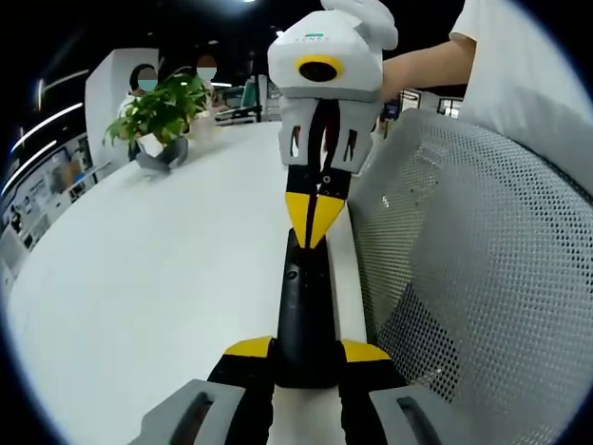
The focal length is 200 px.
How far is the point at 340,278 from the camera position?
0.552 ft

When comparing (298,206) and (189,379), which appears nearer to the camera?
(189,379)

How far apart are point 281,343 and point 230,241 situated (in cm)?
13.9

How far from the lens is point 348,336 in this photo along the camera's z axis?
123 millimetres

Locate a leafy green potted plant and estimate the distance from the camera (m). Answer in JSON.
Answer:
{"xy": [161, 118], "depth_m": 0.440}

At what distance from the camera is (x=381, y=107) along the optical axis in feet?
0.42

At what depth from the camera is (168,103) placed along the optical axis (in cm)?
40.9

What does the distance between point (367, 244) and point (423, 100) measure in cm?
727.0

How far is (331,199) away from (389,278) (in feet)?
0.31

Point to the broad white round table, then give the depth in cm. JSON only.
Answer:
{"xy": [156, 279], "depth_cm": 16.9}

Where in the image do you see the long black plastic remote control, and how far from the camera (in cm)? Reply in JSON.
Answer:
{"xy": [307, 308], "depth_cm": 13.3}

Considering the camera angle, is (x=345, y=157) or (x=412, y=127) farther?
(x=412, y=127)

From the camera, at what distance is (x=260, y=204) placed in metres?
0.28

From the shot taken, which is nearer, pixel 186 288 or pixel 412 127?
pixel 186 288

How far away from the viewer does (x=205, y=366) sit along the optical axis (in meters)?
0.10

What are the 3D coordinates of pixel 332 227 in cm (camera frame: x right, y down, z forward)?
(4.1, 0.6, 23.0)

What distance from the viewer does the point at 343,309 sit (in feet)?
0.47

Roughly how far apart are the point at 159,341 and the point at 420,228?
0.25 meters

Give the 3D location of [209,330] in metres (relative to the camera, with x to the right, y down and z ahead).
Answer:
(-0.069, 0.081, 0.128)

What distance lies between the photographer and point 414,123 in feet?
0.64
